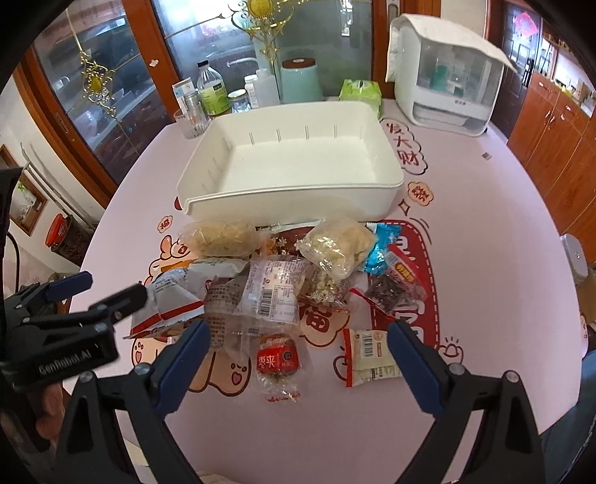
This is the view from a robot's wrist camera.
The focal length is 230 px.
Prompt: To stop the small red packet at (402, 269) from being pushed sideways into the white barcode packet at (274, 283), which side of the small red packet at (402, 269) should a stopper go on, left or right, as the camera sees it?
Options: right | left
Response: left

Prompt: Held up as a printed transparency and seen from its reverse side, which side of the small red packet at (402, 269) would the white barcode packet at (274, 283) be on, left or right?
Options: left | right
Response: right

